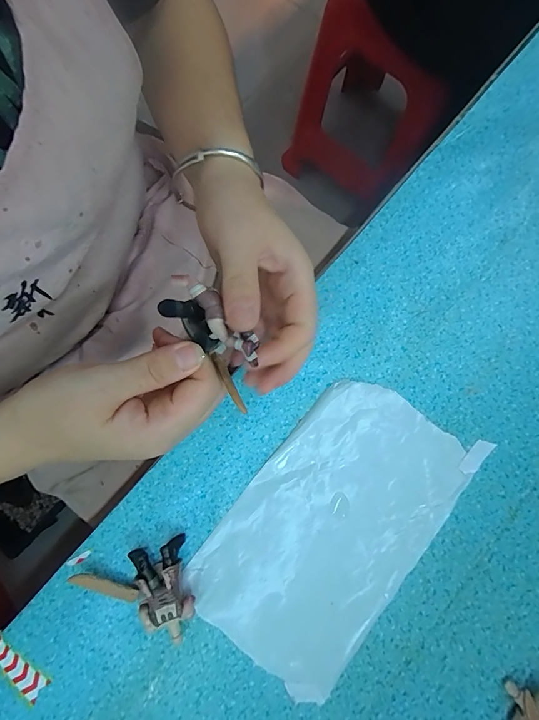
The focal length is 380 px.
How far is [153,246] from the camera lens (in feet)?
1.13

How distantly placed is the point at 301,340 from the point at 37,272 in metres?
0.17

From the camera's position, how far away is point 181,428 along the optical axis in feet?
0.67

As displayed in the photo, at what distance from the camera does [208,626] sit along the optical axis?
24.8 centimetres

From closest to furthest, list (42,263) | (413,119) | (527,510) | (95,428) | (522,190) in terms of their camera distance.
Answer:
1. (95,428)
2. (42,263)
3. (527,510)
4. (522,190)
5. (413,119)

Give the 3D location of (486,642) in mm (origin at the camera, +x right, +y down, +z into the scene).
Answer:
(141, 183, 245)

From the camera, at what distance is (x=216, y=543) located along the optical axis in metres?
0.26

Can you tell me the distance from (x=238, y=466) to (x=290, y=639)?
11.4 centimetres

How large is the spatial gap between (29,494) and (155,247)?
0.77 metres

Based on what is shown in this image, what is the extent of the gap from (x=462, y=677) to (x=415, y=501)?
0.11 m

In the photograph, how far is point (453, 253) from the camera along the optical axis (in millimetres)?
297

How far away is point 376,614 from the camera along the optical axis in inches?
9.77

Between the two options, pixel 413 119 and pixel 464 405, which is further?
pixel 413 119

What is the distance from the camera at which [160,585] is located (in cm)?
24.1

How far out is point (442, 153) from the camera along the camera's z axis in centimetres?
31.0

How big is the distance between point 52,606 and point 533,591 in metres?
0.32

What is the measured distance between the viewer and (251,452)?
0.27 m

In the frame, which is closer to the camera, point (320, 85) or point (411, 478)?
point (411, 478)

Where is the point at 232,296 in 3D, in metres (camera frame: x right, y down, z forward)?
(-0.019, -0.034, 0.199)

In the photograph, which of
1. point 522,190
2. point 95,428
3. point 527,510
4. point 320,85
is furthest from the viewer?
point 320,85

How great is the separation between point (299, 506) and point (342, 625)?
7.7 centimetres

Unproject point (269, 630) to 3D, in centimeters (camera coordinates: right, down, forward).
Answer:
(0.0, 17.6, 24.5)

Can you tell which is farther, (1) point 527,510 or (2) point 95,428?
(1) point 527,510
